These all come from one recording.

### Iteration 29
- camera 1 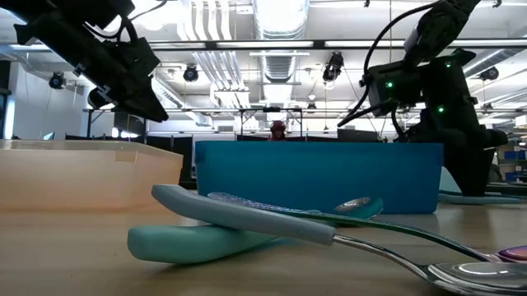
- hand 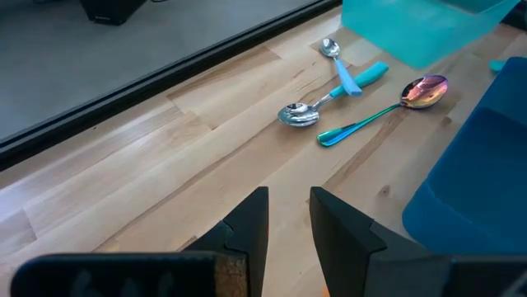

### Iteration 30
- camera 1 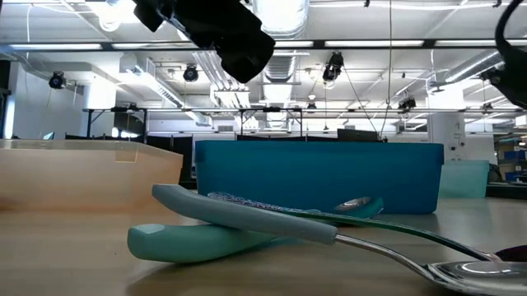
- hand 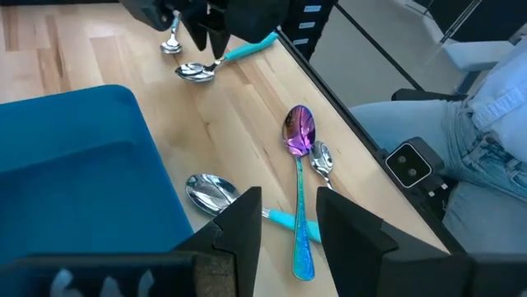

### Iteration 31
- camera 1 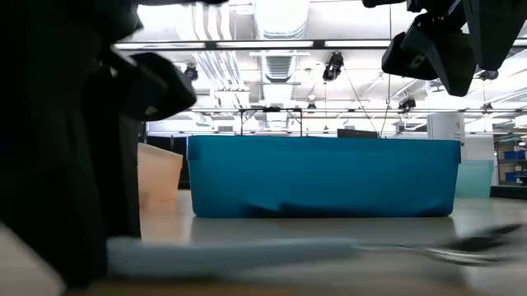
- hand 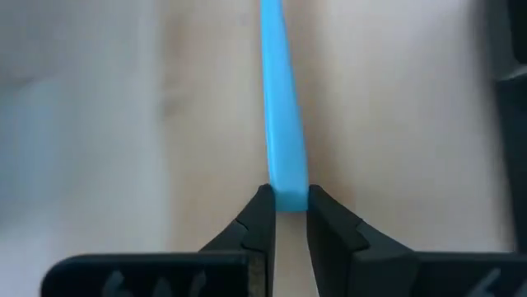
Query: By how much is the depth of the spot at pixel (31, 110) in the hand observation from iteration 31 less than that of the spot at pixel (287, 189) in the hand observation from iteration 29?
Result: 6.1 inches
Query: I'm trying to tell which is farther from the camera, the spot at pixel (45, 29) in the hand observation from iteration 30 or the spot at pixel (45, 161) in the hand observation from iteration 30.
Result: The spot at pixel (45, 29) in the hand observation from iteration 30
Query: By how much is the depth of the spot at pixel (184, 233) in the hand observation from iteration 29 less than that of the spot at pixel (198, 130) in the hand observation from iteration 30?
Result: 2.9 inches
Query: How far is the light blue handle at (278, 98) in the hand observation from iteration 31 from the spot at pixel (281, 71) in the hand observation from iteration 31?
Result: ~0.4 inches
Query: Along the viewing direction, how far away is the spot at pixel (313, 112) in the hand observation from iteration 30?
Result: ~14.5 inches
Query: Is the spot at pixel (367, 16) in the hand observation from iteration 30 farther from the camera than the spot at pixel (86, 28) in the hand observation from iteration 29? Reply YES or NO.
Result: YES
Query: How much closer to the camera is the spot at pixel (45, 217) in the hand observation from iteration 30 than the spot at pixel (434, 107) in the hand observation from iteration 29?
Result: 4.8 inches
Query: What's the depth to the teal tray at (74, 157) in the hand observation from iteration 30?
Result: ~10.0 inches
